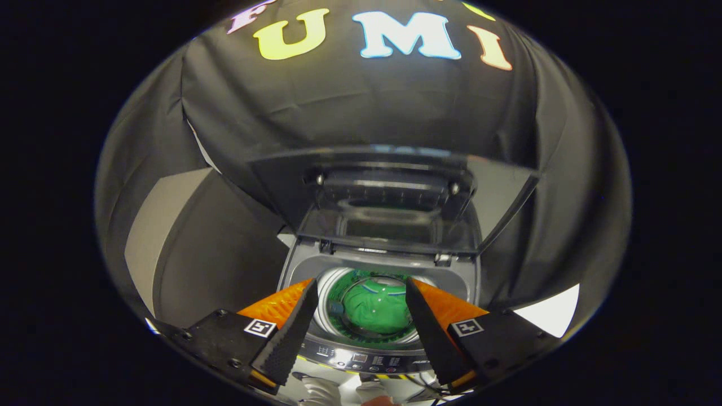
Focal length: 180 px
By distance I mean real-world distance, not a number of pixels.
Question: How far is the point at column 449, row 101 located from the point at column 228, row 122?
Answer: They're about 98.1 centimetres apart.

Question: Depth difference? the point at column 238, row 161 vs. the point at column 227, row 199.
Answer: 50.8 centimetres, approximately.

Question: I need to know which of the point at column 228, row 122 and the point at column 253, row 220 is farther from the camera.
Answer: The point at column 228, row 122 sits farther back.

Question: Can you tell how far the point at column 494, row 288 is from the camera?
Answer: Somewhere near 73.5 centimetres.

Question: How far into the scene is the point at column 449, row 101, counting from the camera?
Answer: Around 52.2 centimetres.

